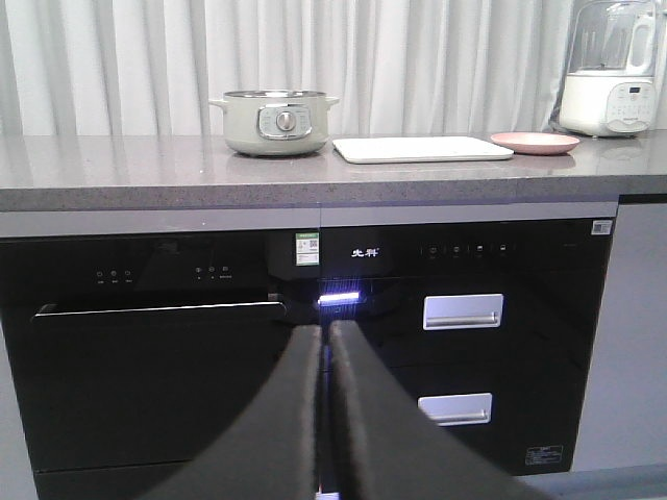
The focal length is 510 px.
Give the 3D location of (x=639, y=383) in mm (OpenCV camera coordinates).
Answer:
(712, 350, 1168)

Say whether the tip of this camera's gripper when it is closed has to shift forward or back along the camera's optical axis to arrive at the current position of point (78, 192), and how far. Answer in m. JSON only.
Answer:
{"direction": "forward", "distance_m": 0.778}

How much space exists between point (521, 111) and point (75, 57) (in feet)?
4.271

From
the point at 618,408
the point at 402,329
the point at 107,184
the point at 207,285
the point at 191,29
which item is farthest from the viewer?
the point at 191,29

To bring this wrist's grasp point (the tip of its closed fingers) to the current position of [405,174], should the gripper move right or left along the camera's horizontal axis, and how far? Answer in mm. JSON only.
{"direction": "right", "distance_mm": 162}

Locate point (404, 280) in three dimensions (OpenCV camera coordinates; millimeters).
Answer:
(165, 105, 1028)

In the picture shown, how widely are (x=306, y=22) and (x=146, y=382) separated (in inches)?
39.86

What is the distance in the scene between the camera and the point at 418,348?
1.080m

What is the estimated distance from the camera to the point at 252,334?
1.024 meters

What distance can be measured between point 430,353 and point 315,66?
0.866 meters

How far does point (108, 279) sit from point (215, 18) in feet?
2.709

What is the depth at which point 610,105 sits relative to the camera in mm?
1388

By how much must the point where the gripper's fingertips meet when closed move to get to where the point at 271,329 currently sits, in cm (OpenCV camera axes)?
(-10.1, 17.2, 90.6)

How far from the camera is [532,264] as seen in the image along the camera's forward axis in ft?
3.433

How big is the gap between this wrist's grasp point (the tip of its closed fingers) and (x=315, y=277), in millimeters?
887

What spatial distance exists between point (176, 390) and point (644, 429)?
42.16 inches

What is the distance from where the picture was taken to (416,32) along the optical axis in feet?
4.930

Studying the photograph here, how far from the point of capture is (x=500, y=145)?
1229 millimetres

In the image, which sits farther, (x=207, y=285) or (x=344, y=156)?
(x=344, y=156)

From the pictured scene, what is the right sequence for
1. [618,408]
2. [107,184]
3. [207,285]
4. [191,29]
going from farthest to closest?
[191,29], [618,408], [207,285], [107,184]

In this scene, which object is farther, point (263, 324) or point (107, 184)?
point (263, 324)

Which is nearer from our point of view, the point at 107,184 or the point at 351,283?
the point at 107,184

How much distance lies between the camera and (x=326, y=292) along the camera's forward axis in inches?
40.05

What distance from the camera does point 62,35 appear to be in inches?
56.46

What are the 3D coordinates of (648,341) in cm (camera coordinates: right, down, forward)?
(71.0, 24.6, 113.1)

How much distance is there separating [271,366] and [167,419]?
0.240m

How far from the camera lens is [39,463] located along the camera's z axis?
1058 millimetres
